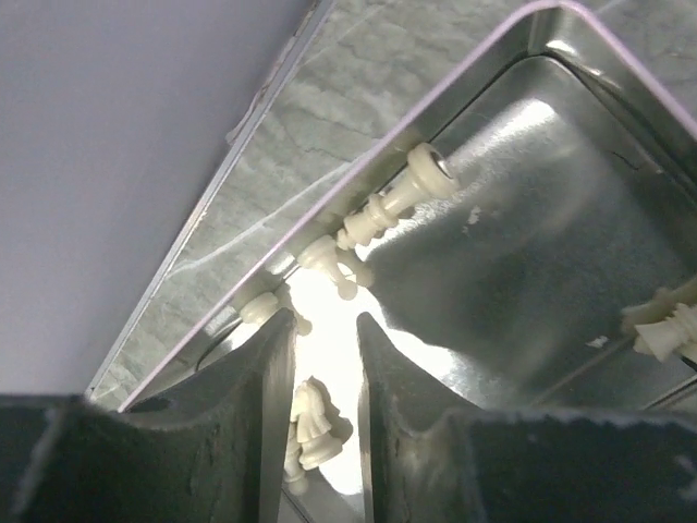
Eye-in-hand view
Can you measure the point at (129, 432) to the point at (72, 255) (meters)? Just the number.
0.177

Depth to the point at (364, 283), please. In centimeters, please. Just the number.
17.7

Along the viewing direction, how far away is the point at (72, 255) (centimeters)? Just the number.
19.0

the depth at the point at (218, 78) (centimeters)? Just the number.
18.8

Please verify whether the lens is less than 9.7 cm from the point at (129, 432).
yep

